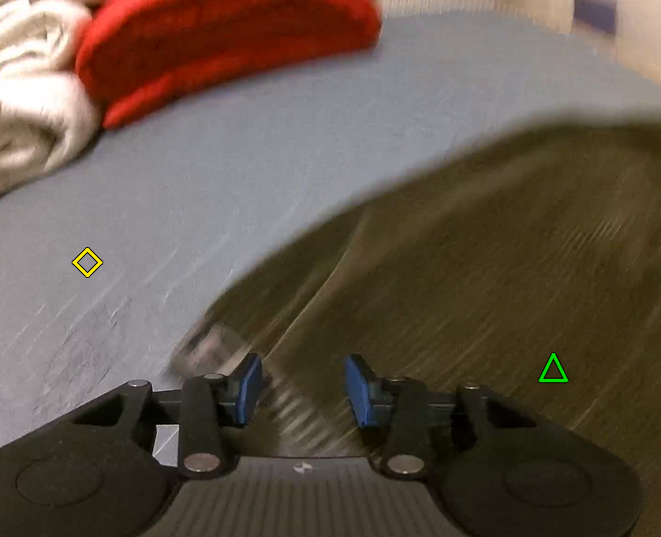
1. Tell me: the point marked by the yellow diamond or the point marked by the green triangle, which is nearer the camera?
point marked by the green triangle
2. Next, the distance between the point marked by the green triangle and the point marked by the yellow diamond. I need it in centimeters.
41.2
